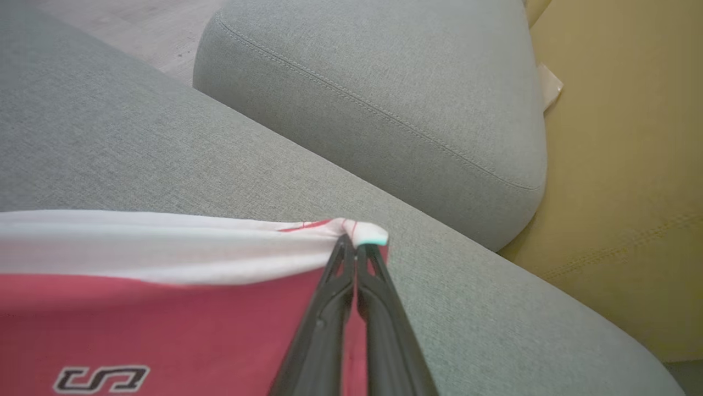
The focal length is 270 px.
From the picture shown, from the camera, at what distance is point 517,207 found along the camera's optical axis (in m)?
0.388

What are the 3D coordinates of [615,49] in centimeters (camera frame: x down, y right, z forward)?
(-30.9, 47.8, 46.2)

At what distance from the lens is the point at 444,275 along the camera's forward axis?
0.201 meters

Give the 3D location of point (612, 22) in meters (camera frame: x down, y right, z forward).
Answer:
(-0.397, 0.525, 0.509)

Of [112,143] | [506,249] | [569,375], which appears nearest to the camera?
[112,143]

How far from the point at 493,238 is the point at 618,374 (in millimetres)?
232

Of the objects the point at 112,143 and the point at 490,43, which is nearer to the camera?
the point at 112,143

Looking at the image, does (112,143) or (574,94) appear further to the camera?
(574,94)

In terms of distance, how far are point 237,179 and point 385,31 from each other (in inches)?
14.48

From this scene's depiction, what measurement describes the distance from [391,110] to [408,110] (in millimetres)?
24

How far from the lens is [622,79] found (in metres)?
0.407

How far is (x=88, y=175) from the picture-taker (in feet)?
0.499

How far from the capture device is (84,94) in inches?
7.21

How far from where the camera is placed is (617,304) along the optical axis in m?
0.345

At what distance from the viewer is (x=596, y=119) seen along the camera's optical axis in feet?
1.391

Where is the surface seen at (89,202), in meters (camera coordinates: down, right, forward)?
(-0.010, -0.145, 0.144)

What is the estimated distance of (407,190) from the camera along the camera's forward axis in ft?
1.287

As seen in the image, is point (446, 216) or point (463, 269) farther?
point (446, 216)

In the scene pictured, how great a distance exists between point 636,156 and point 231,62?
0.539 meters

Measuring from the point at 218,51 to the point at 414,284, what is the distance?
39.7cm

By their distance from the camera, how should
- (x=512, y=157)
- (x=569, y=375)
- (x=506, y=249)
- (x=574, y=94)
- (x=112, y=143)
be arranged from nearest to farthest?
(x=112, y=143)
(x=569, y=375)
(x=512, y=157)
(x=506, y=249)
(x=574, y=94)

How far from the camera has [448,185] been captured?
0.380 meters

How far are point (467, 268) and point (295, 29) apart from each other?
37.2 centimetres
